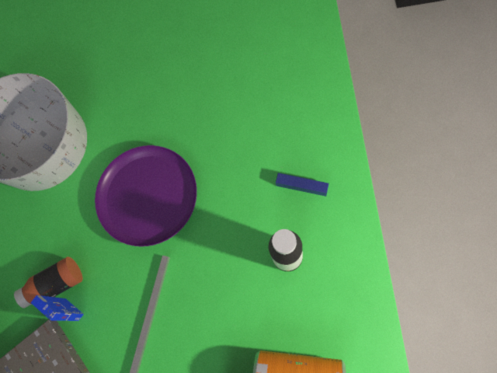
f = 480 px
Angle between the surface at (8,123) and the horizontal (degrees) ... 1
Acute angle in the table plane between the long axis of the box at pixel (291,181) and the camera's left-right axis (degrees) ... 14
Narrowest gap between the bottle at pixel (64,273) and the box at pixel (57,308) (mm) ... 6
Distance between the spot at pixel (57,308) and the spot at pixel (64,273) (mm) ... 58
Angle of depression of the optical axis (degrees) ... 73
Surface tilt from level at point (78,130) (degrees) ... 85
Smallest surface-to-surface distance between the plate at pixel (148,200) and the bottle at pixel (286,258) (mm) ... 139
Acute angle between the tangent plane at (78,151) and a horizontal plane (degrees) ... 85
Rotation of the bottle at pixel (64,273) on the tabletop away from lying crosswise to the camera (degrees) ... 29
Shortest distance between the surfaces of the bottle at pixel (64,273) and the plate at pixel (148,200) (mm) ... 68
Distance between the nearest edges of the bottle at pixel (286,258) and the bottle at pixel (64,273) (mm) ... 299
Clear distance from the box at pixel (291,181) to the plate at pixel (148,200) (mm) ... 125
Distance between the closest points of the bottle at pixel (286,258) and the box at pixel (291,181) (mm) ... 83
